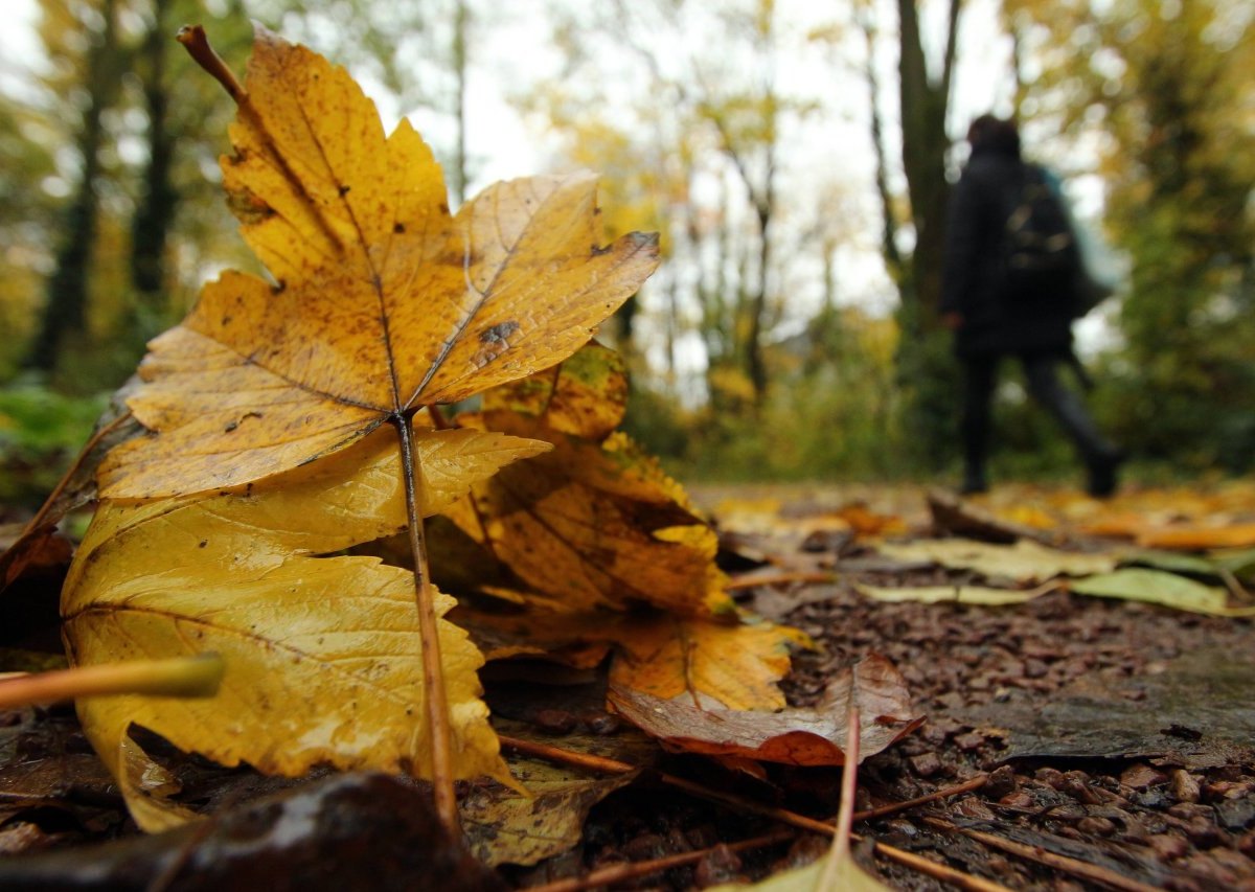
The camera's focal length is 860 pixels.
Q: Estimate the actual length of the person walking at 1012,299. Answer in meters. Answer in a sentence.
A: It measures roughly 1.72 metres.
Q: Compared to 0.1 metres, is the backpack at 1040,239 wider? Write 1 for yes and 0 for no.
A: 1
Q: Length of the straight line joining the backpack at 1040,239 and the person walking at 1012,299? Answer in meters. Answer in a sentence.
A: It's about 0.26 metres.
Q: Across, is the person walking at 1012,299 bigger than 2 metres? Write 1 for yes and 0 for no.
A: 0
